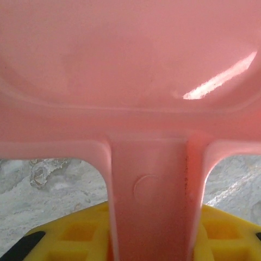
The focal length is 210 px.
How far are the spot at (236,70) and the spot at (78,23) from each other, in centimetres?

About 6.4 cm apart.

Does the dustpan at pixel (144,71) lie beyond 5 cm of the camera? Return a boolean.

True

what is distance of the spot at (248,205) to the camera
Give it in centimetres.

Roughly 25.2 cm from the viewpoint.

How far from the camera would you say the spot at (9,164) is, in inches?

I'd say 10.8 in.

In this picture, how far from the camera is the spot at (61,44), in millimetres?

I'd estimate 83 mm.

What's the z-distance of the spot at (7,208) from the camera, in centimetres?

Roughly 27.8 cm.

